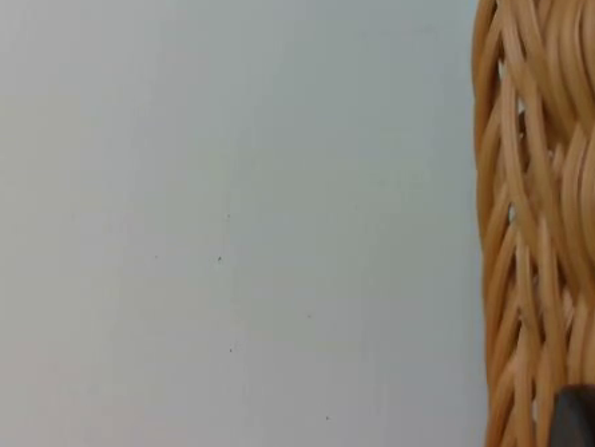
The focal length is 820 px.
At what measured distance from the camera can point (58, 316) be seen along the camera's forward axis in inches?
10.25

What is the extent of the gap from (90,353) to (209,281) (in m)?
0.04

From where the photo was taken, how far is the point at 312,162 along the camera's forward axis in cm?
30.8

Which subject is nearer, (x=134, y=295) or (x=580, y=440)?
(x=580, y=440)

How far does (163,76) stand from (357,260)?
9.7 centimetres

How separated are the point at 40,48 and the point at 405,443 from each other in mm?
188

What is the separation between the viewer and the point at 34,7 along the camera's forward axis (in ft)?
0.90

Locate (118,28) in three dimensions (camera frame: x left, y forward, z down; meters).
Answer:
(0.061, 0.284, -0.067)

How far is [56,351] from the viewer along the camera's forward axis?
25.8 cm

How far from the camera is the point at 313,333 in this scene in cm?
29.6

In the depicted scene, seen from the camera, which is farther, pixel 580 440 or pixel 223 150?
pixel 223 150

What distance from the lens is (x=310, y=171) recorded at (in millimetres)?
307

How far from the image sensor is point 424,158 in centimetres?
33.1

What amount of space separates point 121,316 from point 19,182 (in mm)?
52

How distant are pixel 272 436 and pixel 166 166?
0.324 feet

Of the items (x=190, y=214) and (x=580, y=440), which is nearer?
(x=580, y=440)

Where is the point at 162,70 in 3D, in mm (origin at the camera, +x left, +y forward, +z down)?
(47, 288, -53)

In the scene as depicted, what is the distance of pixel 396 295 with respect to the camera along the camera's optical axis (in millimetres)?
314

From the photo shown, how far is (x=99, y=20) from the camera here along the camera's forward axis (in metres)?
0.28

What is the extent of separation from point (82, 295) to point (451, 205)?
0.15 m

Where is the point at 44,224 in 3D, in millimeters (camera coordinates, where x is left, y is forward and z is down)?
(79, 263, 0)
